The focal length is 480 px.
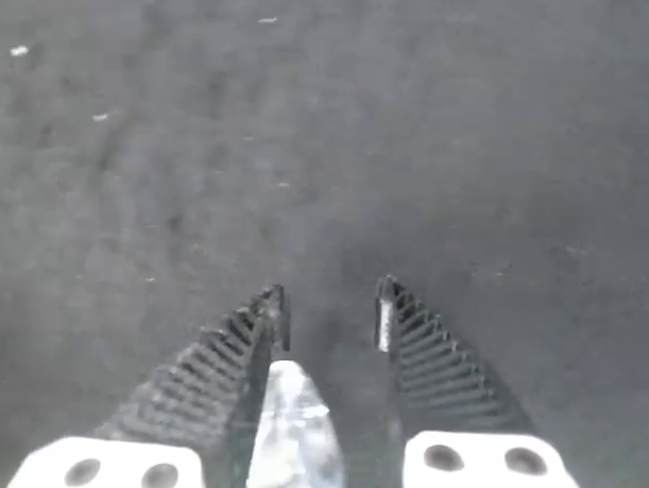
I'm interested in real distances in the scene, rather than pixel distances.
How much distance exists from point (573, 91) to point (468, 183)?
3.6 centimetres

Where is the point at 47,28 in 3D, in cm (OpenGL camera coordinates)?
(-7.4, 5.8, -12.9)

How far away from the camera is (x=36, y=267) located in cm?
14.3

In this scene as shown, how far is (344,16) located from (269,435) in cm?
12.1

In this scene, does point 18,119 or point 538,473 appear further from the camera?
point 18,119

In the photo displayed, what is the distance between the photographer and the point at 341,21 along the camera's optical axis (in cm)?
12.6

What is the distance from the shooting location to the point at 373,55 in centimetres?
12.7

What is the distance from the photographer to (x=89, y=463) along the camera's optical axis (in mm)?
75

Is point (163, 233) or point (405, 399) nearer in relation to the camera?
point (405, 399)

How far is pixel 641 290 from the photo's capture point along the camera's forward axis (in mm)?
139

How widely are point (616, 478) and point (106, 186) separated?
0.182 m

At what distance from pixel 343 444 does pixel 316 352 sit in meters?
0.032

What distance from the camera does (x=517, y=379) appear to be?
0.481 feet

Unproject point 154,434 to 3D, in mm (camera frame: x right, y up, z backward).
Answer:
(-28, -32, -81)

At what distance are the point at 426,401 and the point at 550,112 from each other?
3.43 inches

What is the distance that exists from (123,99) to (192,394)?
0.085 metres

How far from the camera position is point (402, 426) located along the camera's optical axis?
8.4cm

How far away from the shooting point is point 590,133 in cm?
13.0

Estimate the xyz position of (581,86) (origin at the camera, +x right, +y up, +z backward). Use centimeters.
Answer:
(6.9, 4.2, -12.8)

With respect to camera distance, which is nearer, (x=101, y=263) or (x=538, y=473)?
(x=538, y=473)

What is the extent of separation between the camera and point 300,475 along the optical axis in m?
0.148
